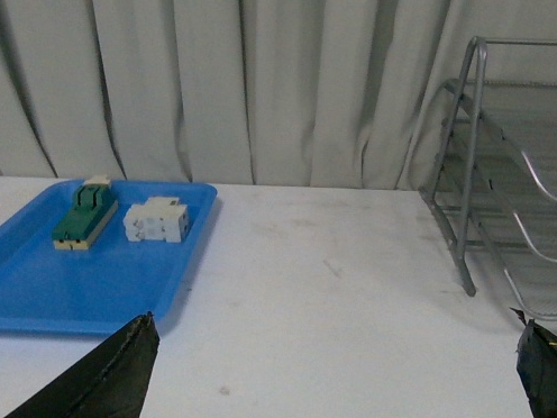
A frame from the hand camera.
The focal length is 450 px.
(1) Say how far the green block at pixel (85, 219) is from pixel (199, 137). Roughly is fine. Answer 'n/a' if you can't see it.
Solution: 215mm
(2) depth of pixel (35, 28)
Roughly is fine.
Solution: 644mm
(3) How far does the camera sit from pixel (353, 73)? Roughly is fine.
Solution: 639mm
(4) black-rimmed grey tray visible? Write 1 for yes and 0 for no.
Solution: 0
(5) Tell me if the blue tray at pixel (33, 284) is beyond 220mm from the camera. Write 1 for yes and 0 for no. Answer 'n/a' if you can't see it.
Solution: 1
